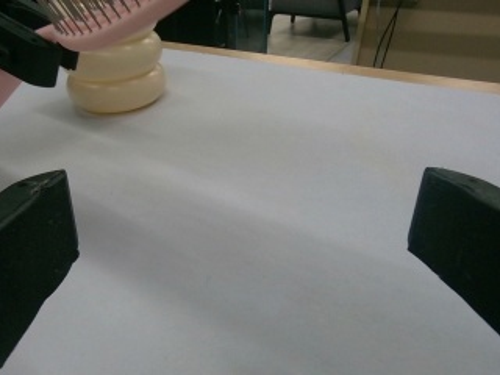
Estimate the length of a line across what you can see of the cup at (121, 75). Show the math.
Actual size ≈ 9.7 cm
Edges: (69, 96), (160, 61)
Size in the image = sqrt((160 - 69)^2 + (96 - 61)^2) = 97 px
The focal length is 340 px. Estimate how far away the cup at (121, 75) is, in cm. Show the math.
Depth = focal length * actual size / size in the image = 340 * 9.7 / 97 = 34.0 cm
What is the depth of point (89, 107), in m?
0.336
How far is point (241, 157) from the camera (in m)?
0.267
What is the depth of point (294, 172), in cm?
24.6
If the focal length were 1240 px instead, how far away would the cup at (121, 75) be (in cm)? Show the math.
Depth = focal length * actual size / size in the image = 1240 * 9.7 / 97 = 124.0 cm
